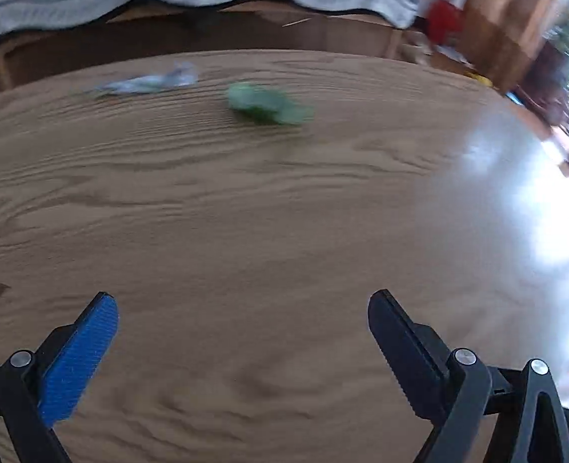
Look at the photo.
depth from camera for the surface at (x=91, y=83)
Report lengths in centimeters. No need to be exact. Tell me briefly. The z-distance from the camera to the surface at (x=91, y=83) is 26 cm.
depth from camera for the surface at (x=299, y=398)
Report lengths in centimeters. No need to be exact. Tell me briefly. The z-distance from the camera to the surface at (x=299, y=398) is 17 cm.
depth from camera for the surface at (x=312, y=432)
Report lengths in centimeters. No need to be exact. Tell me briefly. The z-distance from the camera to the surface at (x=312, y=432) is 16 cm.
